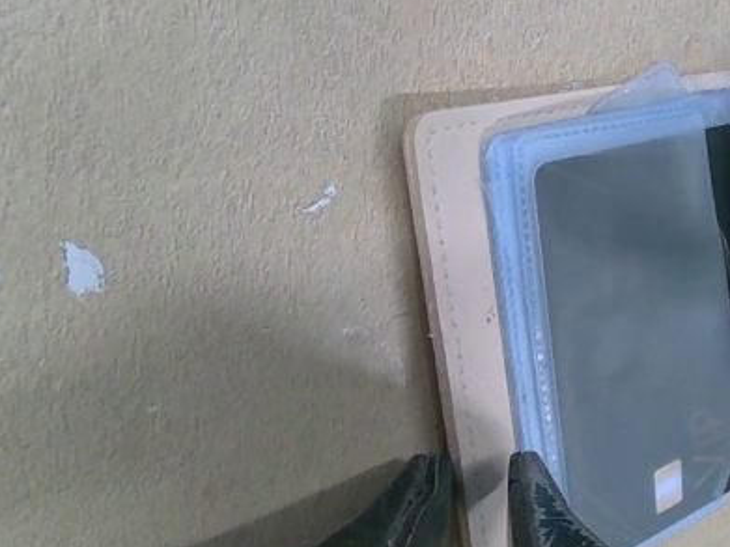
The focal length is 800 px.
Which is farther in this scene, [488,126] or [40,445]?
[488,126]

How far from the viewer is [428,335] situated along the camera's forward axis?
0.146 m

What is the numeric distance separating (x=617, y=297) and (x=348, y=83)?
2.57 inches

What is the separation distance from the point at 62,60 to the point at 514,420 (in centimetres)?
9.3

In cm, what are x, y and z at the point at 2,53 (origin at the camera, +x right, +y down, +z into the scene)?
(-4.4, -2.7, 11.3)

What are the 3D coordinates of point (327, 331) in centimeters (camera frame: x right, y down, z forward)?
(-0.6, 1.0, 13.7)

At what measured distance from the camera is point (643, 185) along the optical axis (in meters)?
0.153

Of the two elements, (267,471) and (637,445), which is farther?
(637,445)

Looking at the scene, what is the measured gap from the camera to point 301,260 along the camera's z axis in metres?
0.134

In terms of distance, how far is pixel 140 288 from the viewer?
12.4cm

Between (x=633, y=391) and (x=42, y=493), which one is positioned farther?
(x=633, y=391)

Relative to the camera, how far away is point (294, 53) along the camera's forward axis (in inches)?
5.06

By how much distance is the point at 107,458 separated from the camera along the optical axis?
125 mm

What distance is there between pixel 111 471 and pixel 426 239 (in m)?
0.060

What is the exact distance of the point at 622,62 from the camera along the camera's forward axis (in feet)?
0.516

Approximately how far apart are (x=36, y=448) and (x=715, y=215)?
0.428 feet

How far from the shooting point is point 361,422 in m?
0.143
